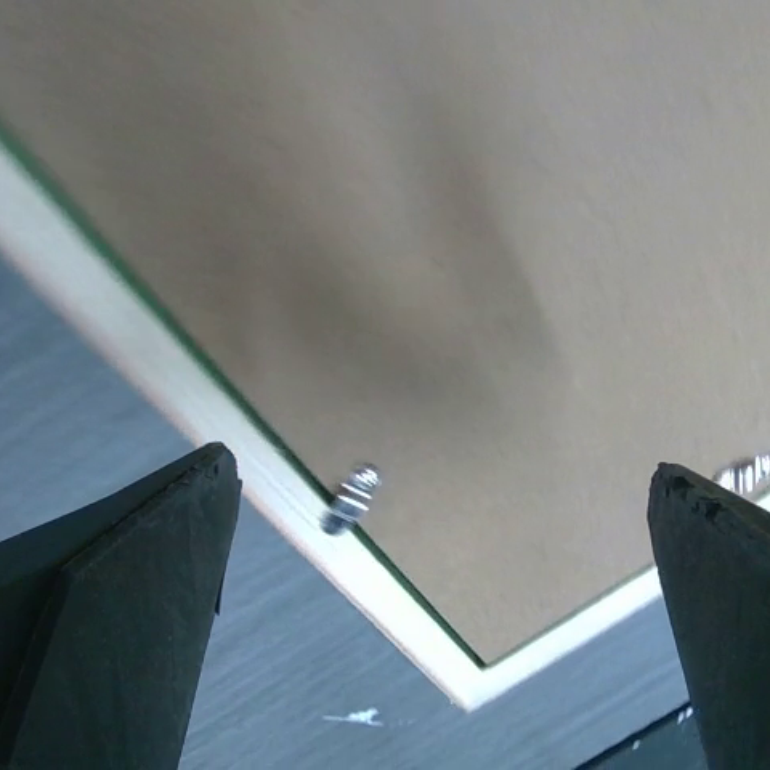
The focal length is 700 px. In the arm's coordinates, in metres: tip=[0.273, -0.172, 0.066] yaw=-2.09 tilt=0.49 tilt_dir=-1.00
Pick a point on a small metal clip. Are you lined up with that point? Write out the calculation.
Small metal clip: at (356, 490)
Where the gripper would land: (410, 395)
Offset right in the picture ≈ -0.016 m
Offset up in the picture ≈ -0.027 m
Picture right, in the arm's axes = (cos(yaw), sin(yaw)) = (cos(-2.09), sin(-2.09)) = (-0.496, -0.868)
Picture up, in the arm's axes = (-sin(yaw), cos(yaw)) = (0.868, -0.496)
Move = offset right · picture right + offset up · picture up = -0.016 · (-0.496, -0.868) + (-0.027) · (0.868, -0.496) = (-0.015, 0.027) m
Target = tip + move = (0.273, -0.172) + (-0.015, 0.027) = (0.258, -0.145) m
Length of the move = √((-0.015)² + 0.027²) = 0.031 m
Lined up (within 0.02 m)? 0.031 ≥ 0.02, so no
